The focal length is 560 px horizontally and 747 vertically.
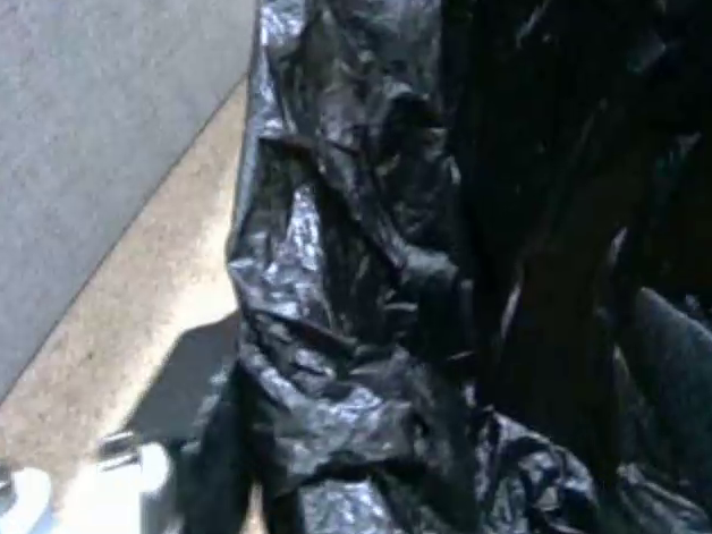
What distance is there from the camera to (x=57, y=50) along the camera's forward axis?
16.23 inches

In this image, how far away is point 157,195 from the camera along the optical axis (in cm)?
53.5

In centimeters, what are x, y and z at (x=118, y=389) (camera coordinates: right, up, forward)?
(-19.1, -7.6, 46.9)

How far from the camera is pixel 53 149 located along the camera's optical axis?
43.9cm

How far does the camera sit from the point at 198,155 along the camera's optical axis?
0.54 metres

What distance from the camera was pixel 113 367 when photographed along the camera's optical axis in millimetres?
477

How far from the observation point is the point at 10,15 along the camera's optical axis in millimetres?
379

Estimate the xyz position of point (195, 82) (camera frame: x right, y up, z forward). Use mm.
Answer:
(-141, 123, 524)

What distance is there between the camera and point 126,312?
49.5 cm

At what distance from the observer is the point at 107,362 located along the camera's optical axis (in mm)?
481

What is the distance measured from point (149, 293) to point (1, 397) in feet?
0.42

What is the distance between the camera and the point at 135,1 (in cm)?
44.9

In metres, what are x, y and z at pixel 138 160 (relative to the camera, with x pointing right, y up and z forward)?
(-0.185, 0.068, 0.507)
